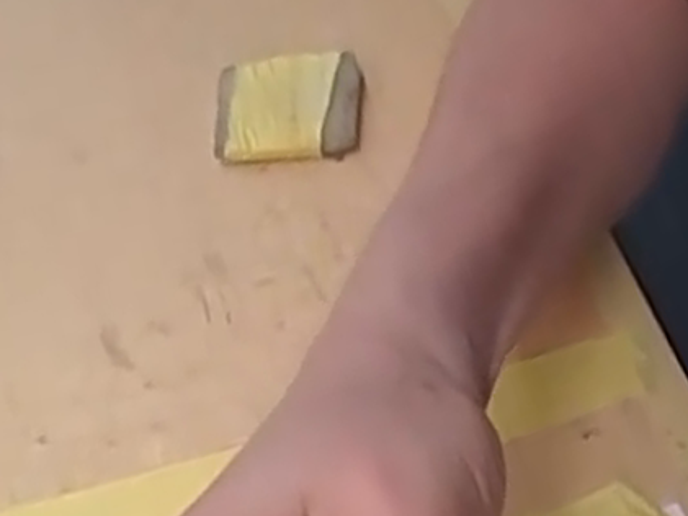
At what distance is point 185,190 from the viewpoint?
0.438 metres

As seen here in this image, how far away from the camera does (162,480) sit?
1.218 feet

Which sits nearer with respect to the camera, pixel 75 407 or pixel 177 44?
pixel 75 407

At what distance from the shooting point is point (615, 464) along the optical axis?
34.8 centimetres

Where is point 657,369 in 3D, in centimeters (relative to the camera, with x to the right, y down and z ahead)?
(9.4, 3.4, 36.2)

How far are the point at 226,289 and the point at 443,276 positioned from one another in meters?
0.134

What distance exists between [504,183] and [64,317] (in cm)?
16.9

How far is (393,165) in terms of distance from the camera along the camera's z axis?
0.429m

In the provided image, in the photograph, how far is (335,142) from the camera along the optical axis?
0.433 meters

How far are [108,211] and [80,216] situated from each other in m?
0.011

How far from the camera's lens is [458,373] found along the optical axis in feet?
0.889

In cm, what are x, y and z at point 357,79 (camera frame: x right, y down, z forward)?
(0.5, -6.6, 44.9)

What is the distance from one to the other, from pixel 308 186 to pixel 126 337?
81mm

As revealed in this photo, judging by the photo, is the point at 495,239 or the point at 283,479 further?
the point at 495,239

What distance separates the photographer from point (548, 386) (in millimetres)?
364

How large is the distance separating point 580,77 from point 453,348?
0.120 meters

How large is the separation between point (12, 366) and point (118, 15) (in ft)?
0.503

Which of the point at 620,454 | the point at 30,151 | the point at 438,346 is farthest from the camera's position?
the point at 30,151

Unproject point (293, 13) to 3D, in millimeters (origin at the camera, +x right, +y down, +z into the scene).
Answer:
(-20, -97, 482)

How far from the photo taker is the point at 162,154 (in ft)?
1.464

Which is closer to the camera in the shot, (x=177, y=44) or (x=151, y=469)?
(x=151, y=469)

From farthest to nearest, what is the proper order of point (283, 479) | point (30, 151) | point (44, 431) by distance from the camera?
point (30, 151) → point (44, 431) → point (283, 479)

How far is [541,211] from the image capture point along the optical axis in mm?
327
